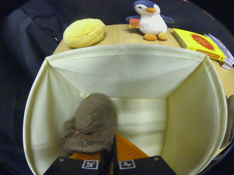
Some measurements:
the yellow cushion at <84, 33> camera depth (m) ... 0.269
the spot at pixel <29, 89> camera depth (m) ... 0.534
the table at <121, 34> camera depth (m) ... 0.376
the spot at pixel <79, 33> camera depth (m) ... 0.266
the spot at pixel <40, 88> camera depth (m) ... 0.097
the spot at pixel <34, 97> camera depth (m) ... 0.084
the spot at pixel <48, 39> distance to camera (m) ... 0.527
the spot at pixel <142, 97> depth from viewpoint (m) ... 0.211
